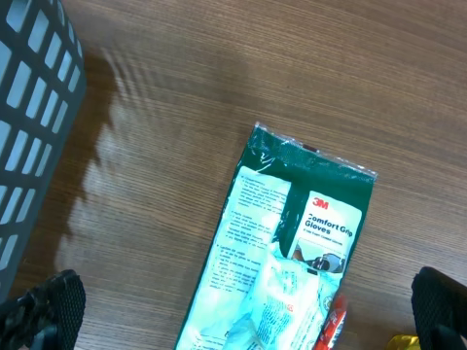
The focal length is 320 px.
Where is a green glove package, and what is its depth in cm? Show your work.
Location: (294, 212)
Edges: (215, 235), (340, 278)
Span in the image = sqrt((340 - 215)^2 + (278 - 235)^2) = 132 px
Real span ≈ 12.4 cm
Distance from the camera = focal length * real span / span in the image = 320 * 12.4 / 132 = 30.1 cm
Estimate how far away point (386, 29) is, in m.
0.36
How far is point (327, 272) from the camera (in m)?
0.29
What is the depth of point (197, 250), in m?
0.30
